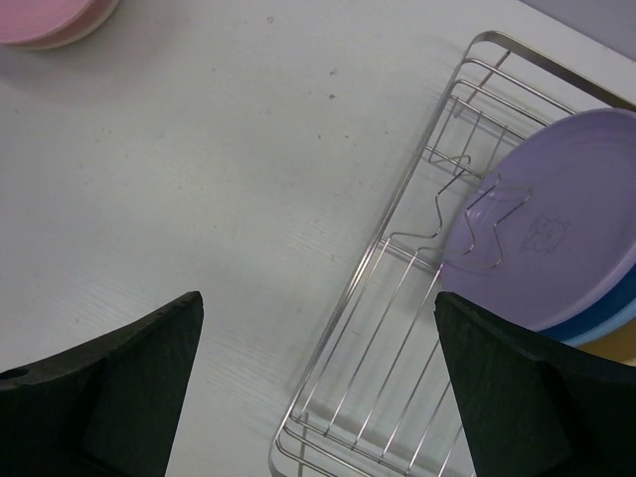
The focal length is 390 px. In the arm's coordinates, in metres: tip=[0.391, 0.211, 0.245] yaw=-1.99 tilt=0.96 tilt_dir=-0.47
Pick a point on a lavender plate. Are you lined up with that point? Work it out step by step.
Lavender plate: pixel (568, 240)
Going straight down, the gripper lands at: (302, 292)
Gap right in the picture ≈ 0.194 m
Gap up in the picture ≈ 0.037 m
Picture right, in the arm's axes = (cos(yaw), sin(yaw)) = (cos(-1.99), sin(-1.99)) = (-0.407, -0.913)
Picture up, in the arm's axes = (-sin(yaw), cos(yaw)) = (0.913, -0.407)
Move = gap right × picture right + gap up × picture up = 0.194 × (-0.407, -0.913) + 0.037 × (0.913, -0.407) = (-0.045, -0.192) m
New position = tip + move = (0.391, 0.211) + (-0.045, -0.192) = (0.346, 0.019) m
Length of the move = √((-0.045)² + (-0.192)²) = 0.197 m
Lined up (within 0.02 m)? 0.197 ≥ 0.02, so no
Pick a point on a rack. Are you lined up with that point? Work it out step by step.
Rack: pixel (372, 411)
Going straight down, the gripper lands at: (302, 292)
Gap right in the picture ≈ 0.071 m
Gap up in the picture ≈ -0.122 m
Picture right, in the arm's axes = (cos(yaw), sin(yaw)) = (cos(-1.99), sin(-1.99)) = (-0.407, -0.913)
Picture up, in the arm's axes = (-sin(yaw), cos(yaw)) = (0.913, -0.407)
Move = gap right × picture right + gap up × picture up = 0.071 × (-0.407, -0.913) + (-0.122) × (0.913, -0.407) = (-0.140, -0.015) m
New position = tip + move = (0.391, 0.211) + (-0.140, -0.015) = (0.251, 0.196) m
Length of the move = √((-0.140)² + (-0.015)²) = 0.141 m
Lined up (within 0.02 m)? 0.141 ≥ 0.02, so no
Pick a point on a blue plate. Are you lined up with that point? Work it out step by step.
Blue plate: pixel (612, 312)
Going straight down, the gripper lands at: (302, 292)
Gap right in the picture ≈ 0.185 m
Gap up in the picture ≈ -0.013 m
Picture right, in the arm's axes = (cos(yaw), sin(yaw)) = (cos(-1.99), sin(-1.99)) = (-0.407, -0.913)
Picture up, in the arm's axes = (-sin(yaw), cos(yaw)) = (0.913, -0.407)
Move = gap right × picture right + gap up × picture up = 0.185 × (-0.407, -0.913) + (-0.013) × (0.913, -0.407) = (-0.087, -0.164) m
New position = tip + move = (0.391, 0.211) + (-0.087, -0.164) = (0.304, 0.047) m
Length of the move = √((-0.087)² + (-0.164)²) = 0.186 m
Lined up (within 0.02 m)? 0.186 ≥ 0.02, so no
